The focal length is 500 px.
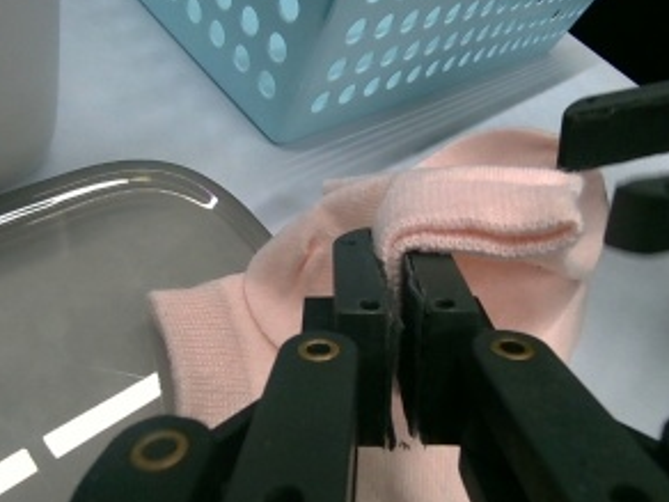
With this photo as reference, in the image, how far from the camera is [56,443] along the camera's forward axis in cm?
11.0

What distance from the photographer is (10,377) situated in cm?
11.4

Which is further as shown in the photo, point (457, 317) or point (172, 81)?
point (172, 81)

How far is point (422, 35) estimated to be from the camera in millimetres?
195

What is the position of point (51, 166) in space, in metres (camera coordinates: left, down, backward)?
(0.087, -0.026, -0.151)

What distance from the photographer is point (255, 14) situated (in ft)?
0.543

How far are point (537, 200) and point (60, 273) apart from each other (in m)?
0.120

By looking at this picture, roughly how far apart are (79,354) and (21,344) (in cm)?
1.3

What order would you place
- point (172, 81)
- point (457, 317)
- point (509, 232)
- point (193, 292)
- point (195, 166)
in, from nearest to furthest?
point (457, 317) → point (509, 232) → point (193, 292) → point (195, 166) → point (172, 81)

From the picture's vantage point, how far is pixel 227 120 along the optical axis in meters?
0.192

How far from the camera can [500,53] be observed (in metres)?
0.281

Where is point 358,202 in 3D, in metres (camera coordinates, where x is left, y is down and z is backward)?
(-0.006, -0.011, -0.118)

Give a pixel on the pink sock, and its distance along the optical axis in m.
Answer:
(489, 212), 0.101 m

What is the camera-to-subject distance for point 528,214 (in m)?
0.101

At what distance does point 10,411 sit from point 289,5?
0.134 meters

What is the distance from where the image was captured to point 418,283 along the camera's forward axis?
0.086 m

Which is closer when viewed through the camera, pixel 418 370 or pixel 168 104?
pixel 418 370

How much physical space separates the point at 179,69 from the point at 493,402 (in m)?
0.184
